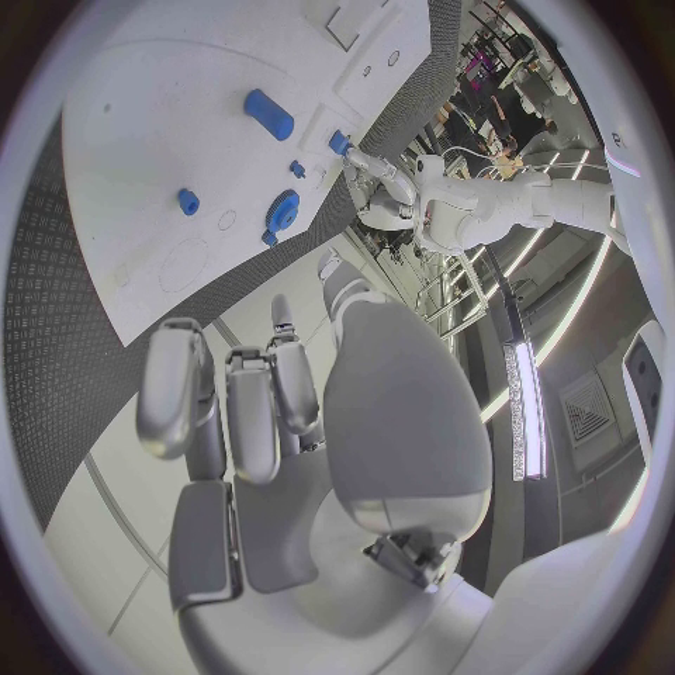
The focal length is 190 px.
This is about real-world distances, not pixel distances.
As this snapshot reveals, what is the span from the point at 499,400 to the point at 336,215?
5.289 feet

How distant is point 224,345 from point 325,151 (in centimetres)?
95.3

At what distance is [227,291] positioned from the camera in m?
0.315

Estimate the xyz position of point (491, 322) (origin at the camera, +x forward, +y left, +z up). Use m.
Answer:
(2.358, -2.504, 0.180)

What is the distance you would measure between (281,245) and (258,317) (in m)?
0.797

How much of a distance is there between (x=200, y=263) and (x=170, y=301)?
5.4 centimetres

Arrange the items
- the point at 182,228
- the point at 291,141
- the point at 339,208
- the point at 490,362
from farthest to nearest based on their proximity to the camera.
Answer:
the point at 490,362 → the point at 339,208 → the point at 291,141 → the point at 182,228

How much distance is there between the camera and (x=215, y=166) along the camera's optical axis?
11.7cm

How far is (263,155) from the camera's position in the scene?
6.10 inches

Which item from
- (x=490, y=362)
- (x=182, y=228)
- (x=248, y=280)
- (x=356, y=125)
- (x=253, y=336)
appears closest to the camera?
(x=182, y=228)

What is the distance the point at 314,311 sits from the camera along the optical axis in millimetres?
1290

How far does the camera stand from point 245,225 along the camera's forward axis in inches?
8.75

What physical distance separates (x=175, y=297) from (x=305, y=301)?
110.2cm

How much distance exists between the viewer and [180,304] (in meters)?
0.209

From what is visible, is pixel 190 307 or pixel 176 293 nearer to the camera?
pixel 176 293

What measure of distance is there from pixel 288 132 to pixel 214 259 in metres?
0.171

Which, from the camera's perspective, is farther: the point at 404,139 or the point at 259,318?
the point at 259,318

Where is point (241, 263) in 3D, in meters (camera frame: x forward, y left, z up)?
(0.284, 0.149, 0.097)

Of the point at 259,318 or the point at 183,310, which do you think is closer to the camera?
the point at 183,310

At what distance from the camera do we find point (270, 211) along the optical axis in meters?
0.243

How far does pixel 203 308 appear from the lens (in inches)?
10.78

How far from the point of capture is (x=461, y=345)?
256.1 cm

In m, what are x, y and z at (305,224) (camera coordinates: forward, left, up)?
(0.398, 0.058, 0.203)
